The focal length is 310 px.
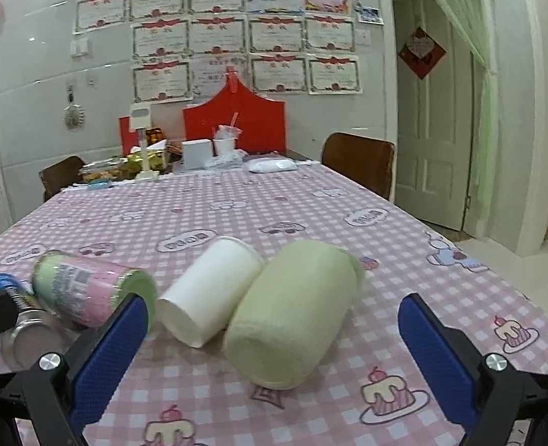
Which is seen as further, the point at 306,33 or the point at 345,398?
the point at 306,33

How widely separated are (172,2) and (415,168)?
210.7cm

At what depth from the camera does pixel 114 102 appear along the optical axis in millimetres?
1242

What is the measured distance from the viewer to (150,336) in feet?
0.87

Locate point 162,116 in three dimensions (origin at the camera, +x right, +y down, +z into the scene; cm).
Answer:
(-51.2, -48.2, 132.1)

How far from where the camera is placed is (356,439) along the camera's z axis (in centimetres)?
16.3

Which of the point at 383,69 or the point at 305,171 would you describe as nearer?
the point at 305,171

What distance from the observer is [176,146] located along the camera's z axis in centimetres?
136.0

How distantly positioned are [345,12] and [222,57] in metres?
0.68

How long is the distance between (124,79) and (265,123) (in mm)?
699

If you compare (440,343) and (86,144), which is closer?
(440,343)

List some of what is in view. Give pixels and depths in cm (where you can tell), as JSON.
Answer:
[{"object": "red stand", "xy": [244, 120]}, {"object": "pale green cup", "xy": [294, 309], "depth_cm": 20.0}, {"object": "white paper cup", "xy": [207, 287], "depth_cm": 25.2}]

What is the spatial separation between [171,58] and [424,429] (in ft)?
4.92

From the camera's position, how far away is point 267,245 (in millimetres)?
448

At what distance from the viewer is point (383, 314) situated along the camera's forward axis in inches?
11.21

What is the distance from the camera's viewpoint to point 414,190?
2.42 meters

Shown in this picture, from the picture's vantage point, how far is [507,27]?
1.35m

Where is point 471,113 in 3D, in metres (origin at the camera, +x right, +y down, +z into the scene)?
(1.405, -0.758, 1.810)
